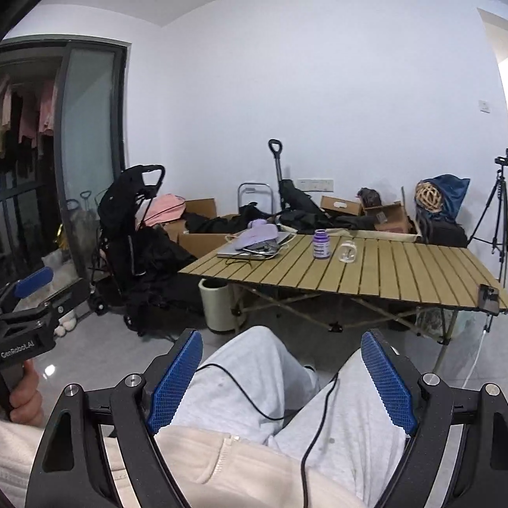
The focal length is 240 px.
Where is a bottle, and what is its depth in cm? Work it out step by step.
Pixel: (321, 238)
Opposite edges: (319, 229), (322, 259)
Size in pixels = √((322 − 319)² + (259 − 229)²) = 30 px
Physical size ≈ 10.8 cm
Distance from the camera = focal length × physical size ÷ size in pixels = 240 × 10.8 ÷ 30 = 86.4 cm
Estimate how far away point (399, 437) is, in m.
0.248
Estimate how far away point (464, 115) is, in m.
1.046
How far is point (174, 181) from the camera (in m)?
2.026
